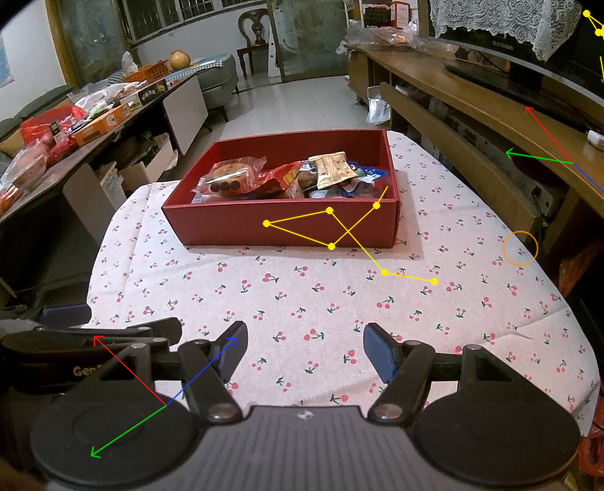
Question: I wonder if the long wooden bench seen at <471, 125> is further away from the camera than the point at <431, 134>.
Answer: No.

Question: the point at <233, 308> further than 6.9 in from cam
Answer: Yes.

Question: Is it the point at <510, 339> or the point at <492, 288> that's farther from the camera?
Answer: The point at <492, 288>.

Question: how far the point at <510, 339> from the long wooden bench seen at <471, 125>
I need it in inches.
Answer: 16.2 in.

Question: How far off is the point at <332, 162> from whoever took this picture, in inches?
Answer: 13.7 in.

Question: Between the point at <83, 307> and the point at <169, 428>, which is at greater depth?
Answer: The point at <83, 307>.

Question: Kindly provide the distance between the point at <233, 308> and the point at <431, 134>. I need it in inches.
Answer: 20.3 in.

